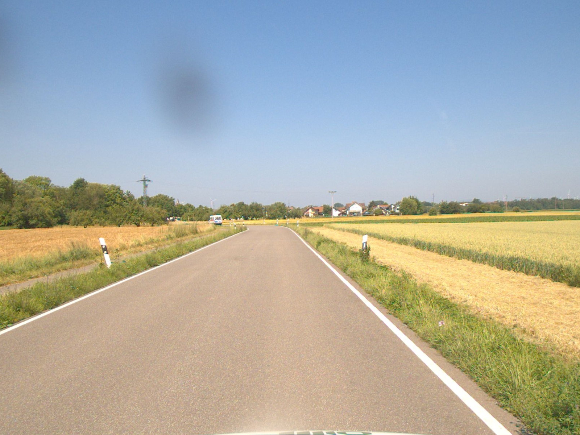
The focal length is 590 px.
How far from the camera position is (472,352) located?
621cm

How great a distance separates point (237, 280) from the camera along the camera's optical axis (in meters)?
14.0

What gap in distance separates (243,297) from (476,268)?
43.9 feet

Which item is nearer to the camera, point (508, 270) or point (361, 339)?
point (361, 339)

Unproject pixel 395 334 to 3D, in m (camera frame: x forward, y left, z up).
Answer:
(7.72, -1.39, -1.47)

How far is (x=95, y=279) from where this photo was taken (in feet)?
45.8

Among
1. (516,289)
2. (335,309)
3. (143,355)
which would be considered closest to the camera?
(143,355)

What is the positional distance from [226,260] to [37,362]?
1470 centimetres

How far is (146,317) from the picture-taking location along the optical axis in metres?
9.35

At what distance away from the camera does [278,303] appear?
33.8 feet

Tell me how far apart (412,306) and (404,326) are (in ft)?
2.85

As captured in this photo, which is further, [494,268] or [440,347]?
[494,268]

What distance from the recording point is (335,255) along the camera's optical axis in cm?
2012

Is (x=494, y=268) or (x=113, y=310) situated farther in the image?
(x=494, y=268)

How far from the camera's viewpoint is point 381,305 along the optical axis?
33.3 feet

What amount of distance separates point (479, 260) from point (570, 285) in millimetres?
8003

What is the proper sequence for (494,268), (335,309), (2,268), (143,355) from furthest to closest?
(494,268) → (2,268) → (335,309) → (143,355)

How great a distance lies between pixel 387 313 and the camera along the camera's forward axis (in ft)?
30.9

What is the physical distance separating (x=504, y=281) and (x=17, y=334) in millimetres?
14131

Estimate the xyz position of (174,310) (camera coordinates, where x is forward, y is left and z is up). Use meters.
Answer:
(9.65, 1.89, -1.47)

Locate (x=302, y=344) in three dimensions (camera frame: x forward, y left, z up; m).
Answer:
(6.98, -0.14, -1.44)

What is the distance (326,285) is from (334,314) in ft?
12.5

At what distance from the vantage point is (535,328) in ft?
30.2
